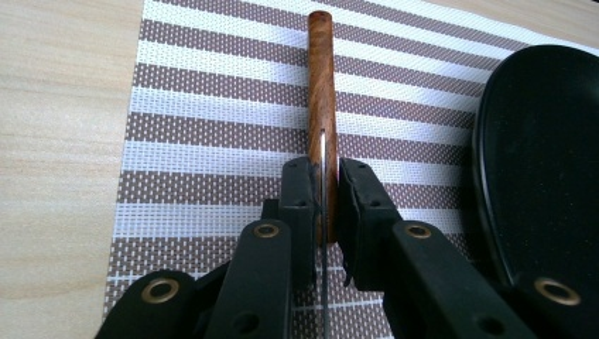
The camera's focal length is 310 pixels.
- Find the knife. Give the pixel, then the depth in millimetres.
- (319, 85), 108 mm
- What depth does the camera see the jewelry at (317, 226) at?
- I can't see the jewelry here.
